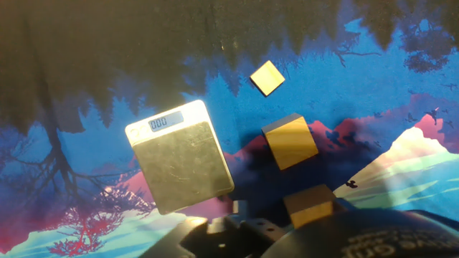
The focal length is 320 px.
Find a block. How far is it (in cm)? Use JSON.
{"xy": [287, 132], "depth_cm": 37.2}
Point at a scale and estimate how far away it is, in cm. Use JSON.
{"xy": [173, 137], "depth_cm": 40.9}
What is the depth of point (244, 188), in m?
0.433
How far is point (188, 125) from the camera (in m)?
0.408
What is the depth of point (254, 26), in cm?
40.3
